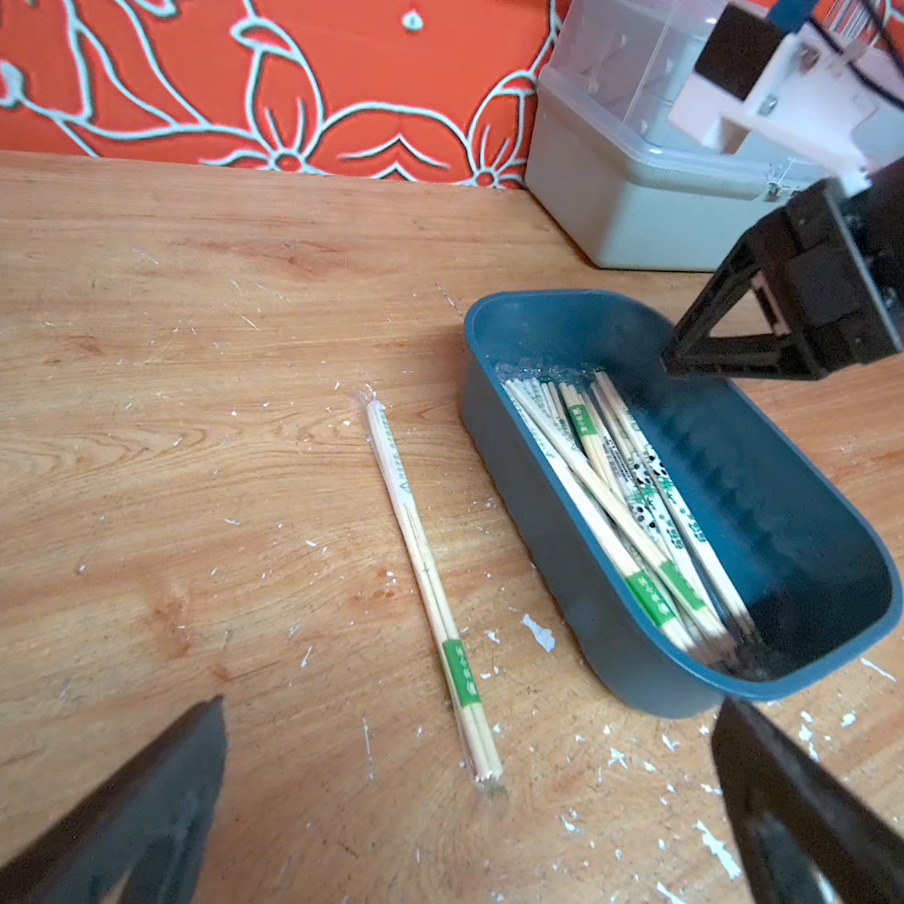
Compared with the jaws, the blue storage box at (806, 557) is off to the right.
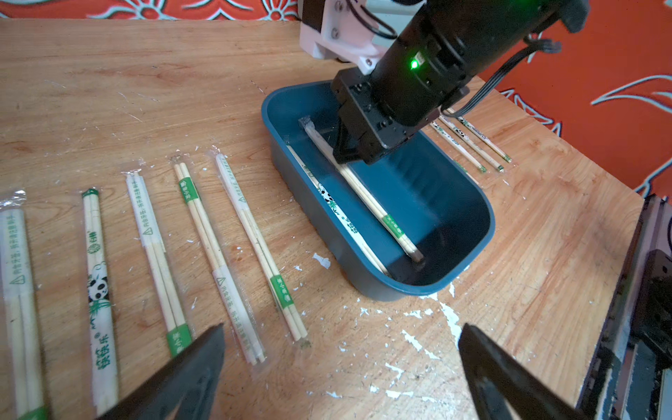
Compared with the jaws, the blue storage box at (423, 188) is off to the right.
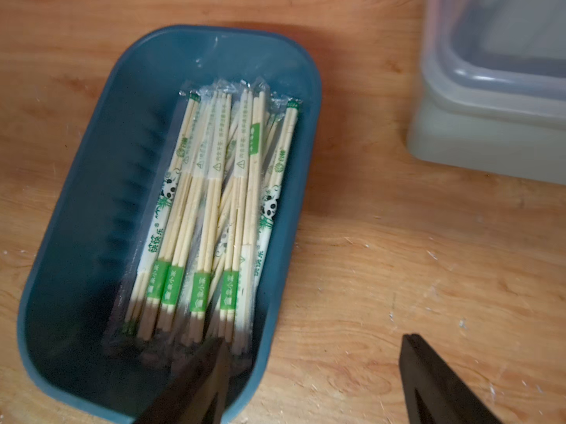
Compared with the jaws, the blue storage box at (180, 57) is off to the left.
